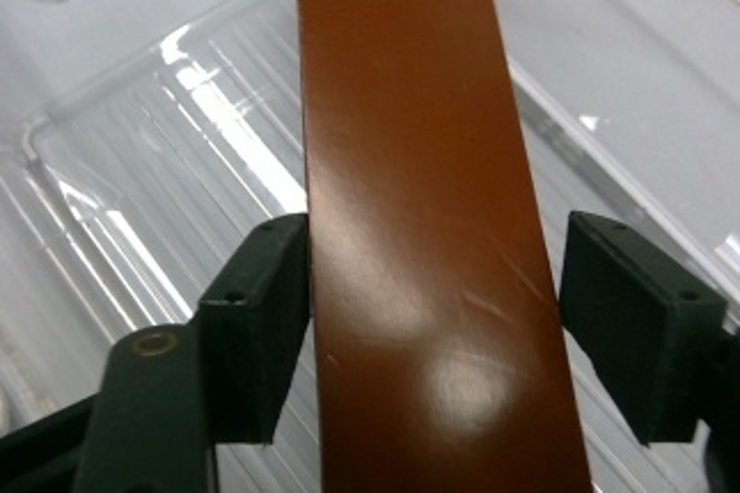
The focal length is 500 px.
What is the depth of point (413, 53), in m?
0.11
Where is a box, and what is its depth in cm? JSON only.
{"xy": [415, 159], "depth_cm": 9.5}
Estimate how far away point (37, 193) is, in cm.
15.7
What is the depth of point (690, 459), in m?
0.15
